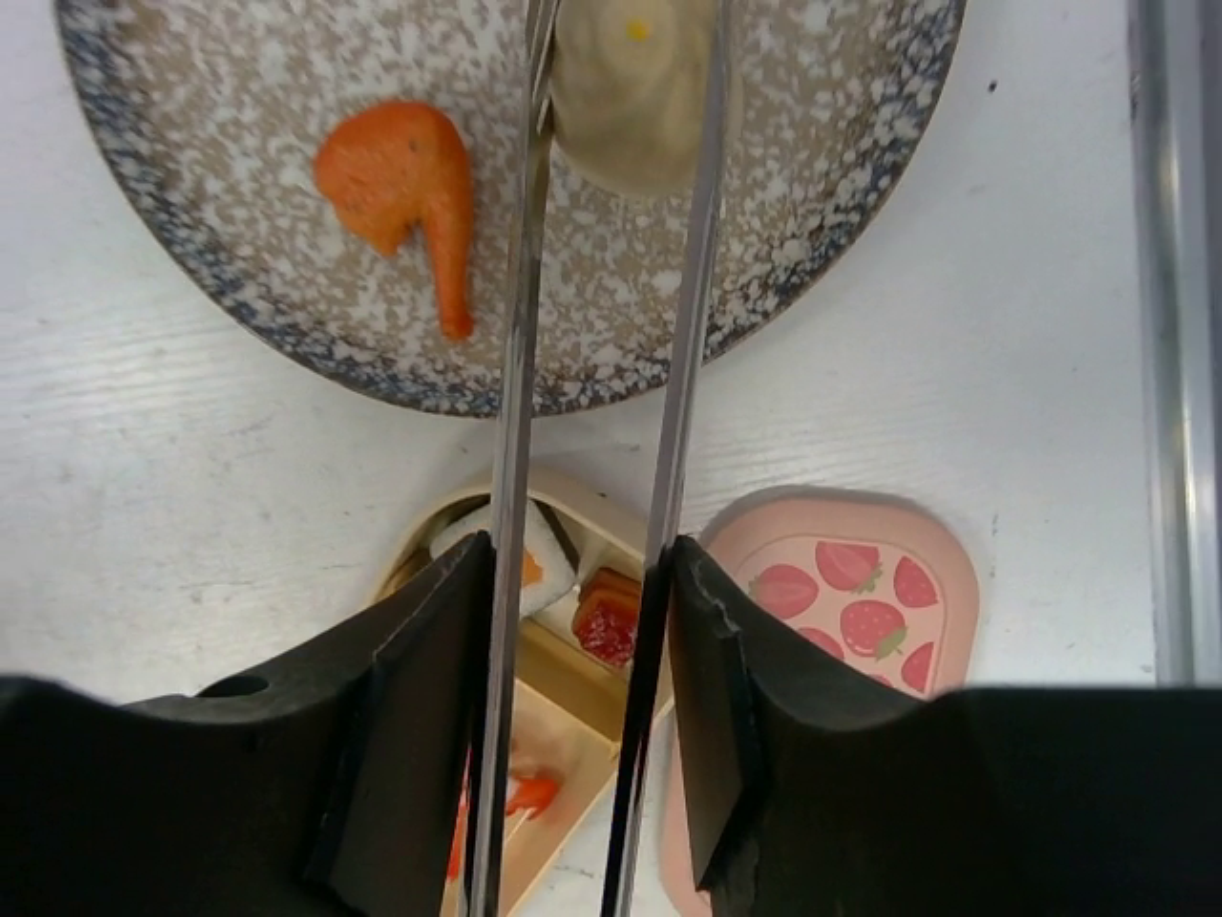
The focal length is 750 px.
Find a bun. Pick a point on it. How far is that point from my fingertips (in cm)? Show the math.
Where the fingertips would meet: pixel (579, 553), depth ≈ 14.9 cm
Bun: pixel (631, 86), depth ≈ 14.4 cm
Ahead = object depth − fingertip depth = 14.4 − 14.9 = -0.5 cm
Right of the fingertips ≈ 1.0 cm
Down from the fingertips ≈ -9.1 cm
Straight-line distance = √(ahead² + right² + down²) = √((-0.5)² + 1.0² + (-9.1)²) = 9.2 cm
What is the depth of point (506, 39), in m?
0.234
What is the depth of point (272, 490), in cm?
28.1
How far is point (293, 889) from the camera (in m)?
0.063
